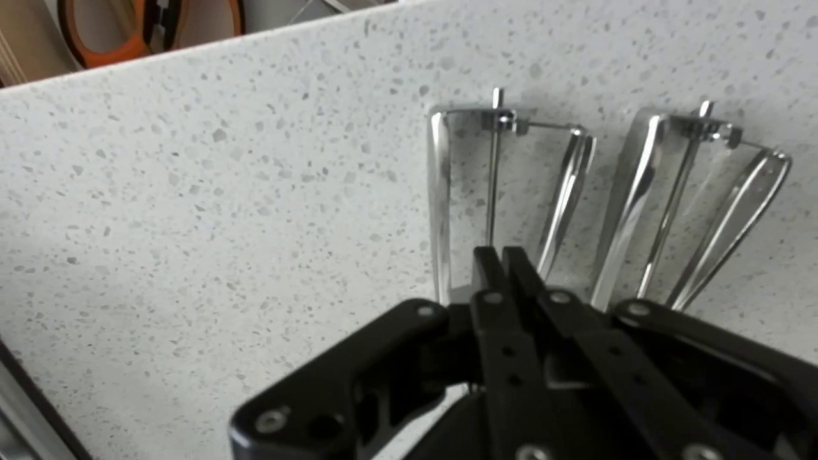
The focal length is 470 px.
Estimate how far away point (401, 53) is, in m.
0.166
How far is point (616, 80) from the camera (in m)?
0.174
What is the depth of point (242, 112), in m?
0.173
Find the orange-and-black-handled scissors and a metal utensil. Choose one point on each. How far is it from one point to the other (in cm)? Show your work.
Orange-and-black-handled scissors: pixel (197, 21), depth ≈ 27.5 cm
Metal utensil: pixel (759, 181), depth ≈ 18.3 cm
Gap in the image plane ≈ 28.2 cm
Depth gap = 27.5 − 18.3 = 9.2 cm
Distance = √(gap in the image plane² + depth gap²) = √(28.2² + 9.2²) = 29.7 cm
